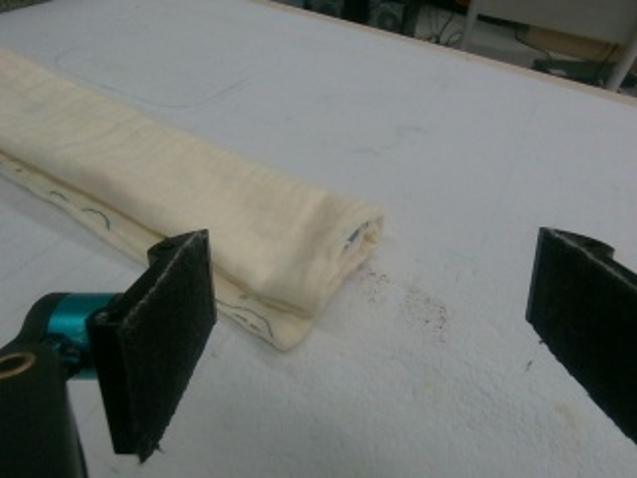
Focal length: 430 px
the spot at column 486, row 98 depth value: 342mm
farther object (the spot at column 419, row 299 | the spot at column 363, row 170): the spot at column 363, row 170
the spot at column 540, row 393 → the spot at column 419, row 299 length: 60mm
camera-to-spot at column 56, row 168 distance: 217mm
